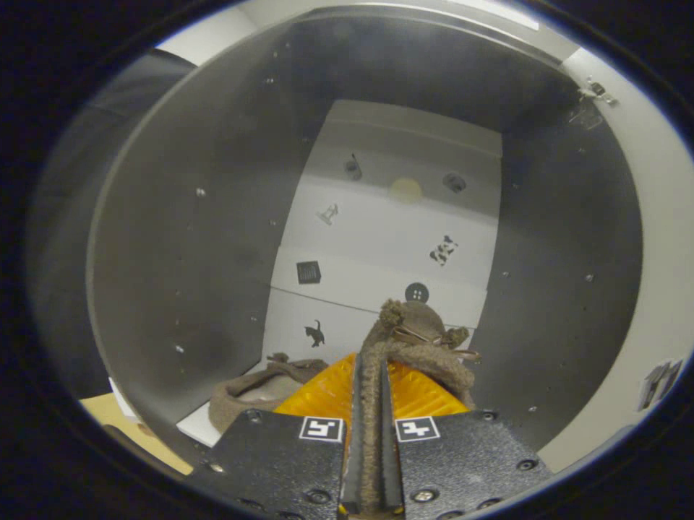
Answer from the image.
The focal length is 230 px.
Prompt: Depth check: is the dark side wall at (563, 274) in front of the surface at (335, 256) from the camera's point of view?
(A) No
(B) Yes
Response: B

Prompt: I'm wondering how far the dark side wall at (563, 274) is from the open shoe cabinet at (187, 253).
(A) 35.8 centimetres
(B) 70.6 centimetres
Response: A

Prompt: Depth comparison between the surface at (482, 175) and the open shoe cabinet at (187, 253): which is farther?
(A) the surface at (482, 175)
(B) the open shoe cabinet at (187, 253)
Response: A

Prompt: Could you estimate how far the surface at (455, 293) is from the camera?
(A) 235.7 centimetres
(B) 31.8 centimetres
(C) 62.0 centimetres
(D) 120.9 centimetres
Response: B

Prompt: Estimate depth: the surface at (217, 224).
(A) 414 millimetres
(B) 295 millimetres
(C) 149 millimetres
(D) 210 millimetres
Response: D

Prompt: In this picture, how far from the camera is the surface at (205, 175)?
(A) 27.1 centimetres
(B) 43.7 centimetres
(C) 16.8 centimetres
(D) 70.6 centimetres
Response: C

